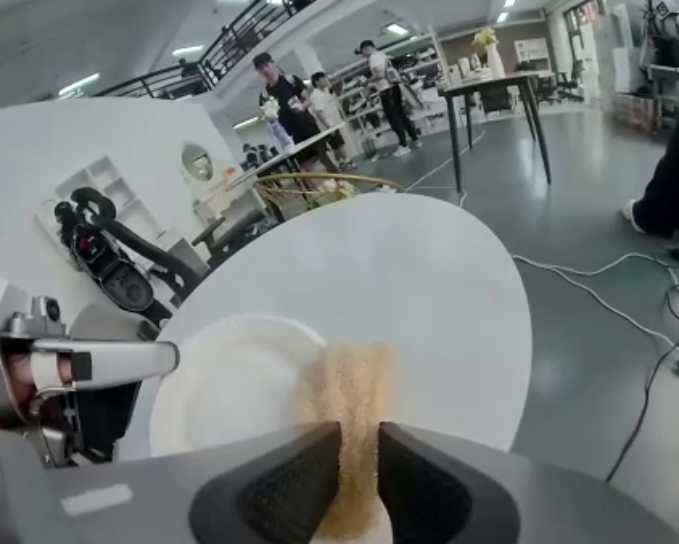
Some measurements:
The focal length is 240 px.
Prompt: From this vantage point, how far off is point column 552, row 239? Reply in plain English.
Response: About 1.0m.

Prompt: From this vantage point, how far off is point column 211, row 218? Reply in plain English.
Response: About 3.1m.

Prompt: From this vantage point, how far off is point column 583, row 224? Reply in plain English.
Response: About 0.9m.

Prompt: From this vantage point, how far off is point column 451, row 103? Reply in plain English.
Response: About 1.3m.

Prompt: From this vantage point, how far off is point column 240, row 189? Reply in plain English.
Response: About 3.5m.

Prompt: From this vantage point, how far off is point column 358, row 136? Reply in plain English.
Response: About 4.2m.

